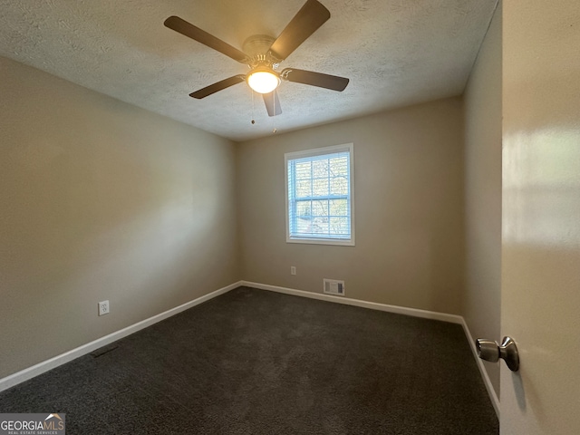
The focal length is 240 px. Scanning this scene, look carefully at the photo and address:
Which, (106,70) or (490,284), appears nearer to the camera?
(490,284)

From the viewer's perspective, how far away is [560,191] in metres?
0.39

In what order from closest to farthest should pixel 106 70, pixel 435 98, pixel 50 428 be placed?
1. pixel 50 428
2. pixel 106 70
3. pixel 435 98

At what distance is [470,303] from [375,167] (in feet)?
5.54

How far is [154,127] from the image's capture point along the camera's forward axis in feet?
9.05

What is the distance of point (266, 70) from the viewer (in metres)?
1.54

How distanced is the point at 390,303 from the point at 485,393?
1.33 metres

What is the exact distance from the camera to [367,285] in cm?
304

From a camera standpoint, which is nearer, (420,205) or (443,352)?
(443,352)

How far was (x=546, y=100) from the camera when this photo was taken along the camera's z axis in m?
0.43

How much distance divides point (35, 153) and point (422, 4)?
2.91 metres

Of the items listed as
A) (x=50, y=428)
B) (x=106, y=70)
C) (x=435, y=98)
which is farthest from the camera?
(x=435, y=98)

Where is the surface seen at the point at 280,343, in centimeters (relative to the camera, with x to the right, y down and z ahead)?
(-9, 119, 227)

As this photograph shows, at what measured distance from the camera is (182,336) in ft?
7.96

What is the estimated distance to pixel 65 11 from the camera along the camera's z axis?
1.38 meters

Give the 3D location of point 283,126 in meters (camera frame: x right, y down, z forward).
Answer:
(-0.09, -1.25, 3.29)

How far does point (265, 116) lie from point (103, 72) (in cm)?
156

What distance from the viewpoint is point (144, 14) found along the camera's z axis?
55.4 inches

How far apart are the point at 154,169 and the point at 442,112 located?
324 cm

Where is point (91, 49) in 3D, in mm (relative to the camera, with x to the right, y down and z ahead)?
(-1398, -1181, 1689)

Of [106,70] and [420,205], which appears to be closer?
[106,70]

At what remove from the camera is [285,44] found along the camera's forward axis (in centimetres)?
141

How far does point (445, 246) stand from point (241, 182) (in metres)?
2.96
